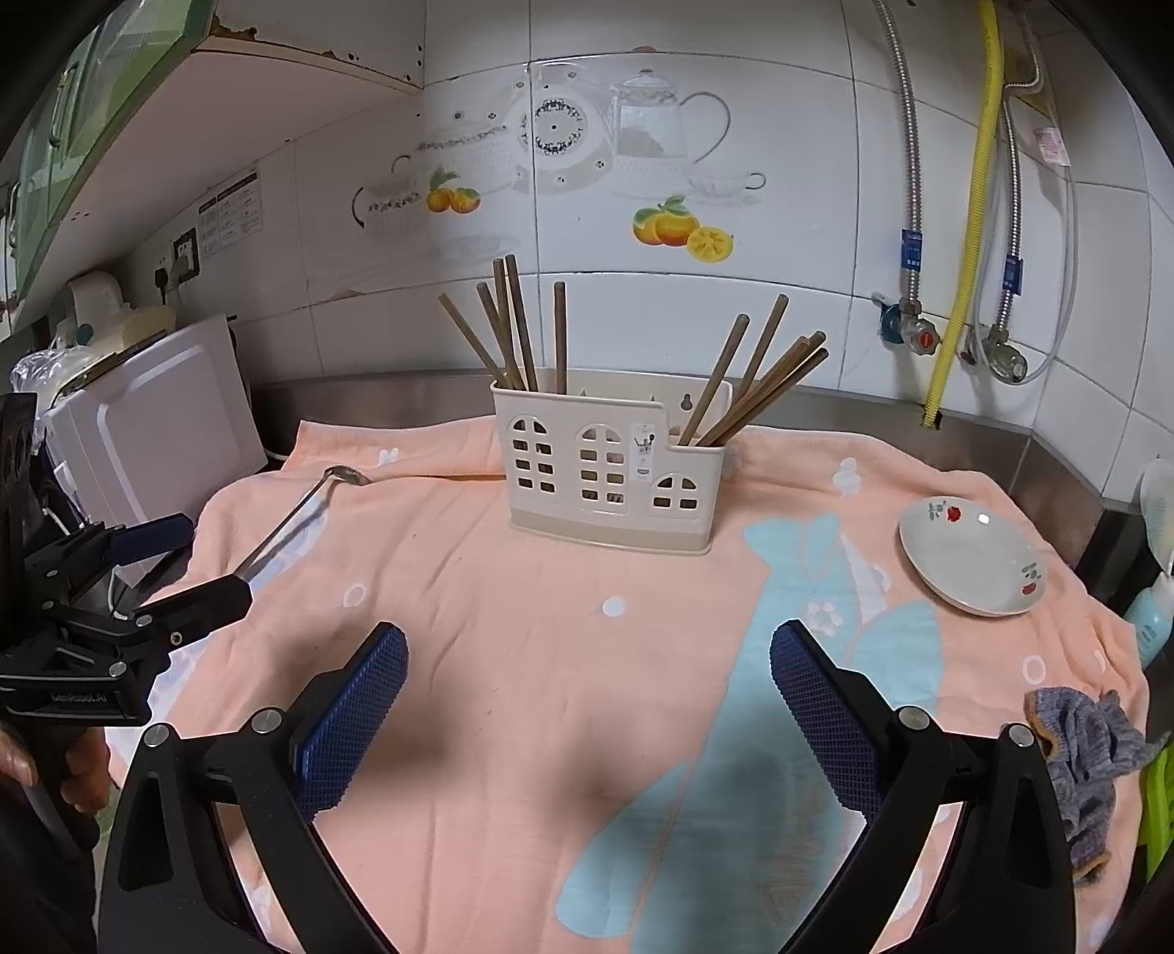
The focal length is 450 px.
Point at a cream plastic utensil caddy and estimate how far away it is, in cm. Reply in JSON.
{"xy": [593, 465], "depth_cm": 36.8}
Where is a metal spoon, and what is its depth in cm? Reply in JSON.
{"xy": [340, 472], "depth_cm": 46.8}
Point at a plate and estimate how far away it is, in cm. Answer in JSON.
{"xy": [968, 555], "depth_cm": 34.5}
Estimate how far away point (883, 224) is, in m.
0.319
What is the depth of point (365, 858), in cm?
17.2
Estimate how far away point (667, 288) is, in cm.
41.5
